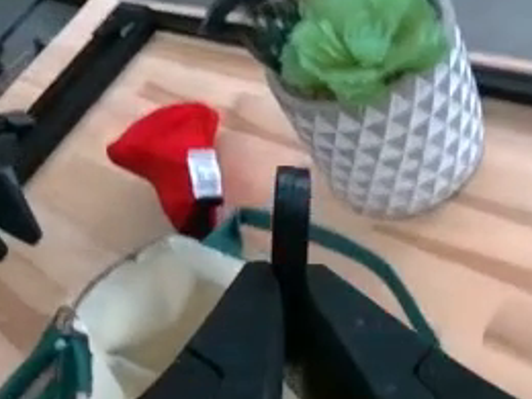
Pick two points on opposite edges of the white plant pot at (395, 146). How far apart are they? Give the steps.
Real size ≈ 11.8 cm
Edges: (314, 158), (471, 78)
Apparent size = sqrt((471 - 314)^2 + (158 - 78)^2) = 176 px
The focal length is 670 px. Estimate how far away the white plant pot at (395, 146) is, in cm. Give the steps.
Depth = focal length * real size / apparent size = 670 * 11.8 / 176 = 44.9 cm
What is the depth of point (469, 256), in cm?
45.8
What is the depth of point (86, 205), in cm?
68.0
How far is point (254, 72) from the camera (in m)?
0.689
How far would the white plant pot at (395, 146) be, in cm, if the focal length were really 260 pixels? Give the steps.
Depth = focal length * real size / apparent size = 260 * 11.8 / 176 = 17.4 cm
